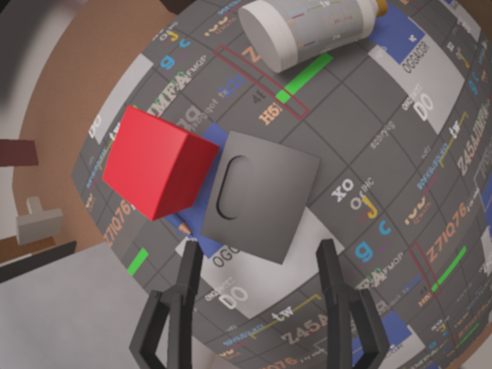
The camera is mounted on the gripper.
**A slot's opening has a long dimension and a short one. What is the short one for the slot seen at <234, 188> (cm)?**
2.2

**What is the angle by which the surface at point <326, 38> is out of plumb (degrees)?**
16

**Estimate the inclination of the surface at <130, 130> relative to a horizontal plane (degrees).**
0

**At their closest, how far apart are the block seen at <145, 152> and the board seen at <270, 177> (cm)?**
0.8

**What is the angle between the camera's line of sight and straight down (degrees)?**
12

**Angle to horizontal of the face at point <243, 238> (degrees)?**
0

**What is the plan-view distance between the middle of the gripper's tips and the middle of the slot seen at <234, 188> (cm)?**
4.7

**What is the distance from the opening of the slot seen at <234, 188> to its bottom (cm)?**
0.8

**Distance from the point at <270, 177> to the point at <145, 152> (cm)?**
9.3

